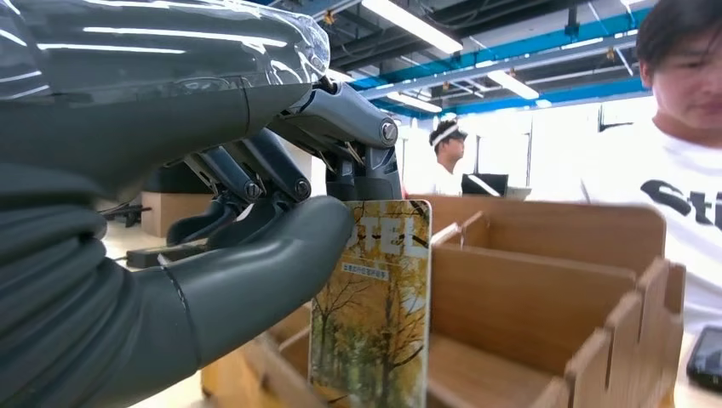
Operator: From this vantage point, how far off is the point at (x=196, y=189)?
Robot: Roughly 41.7 in.
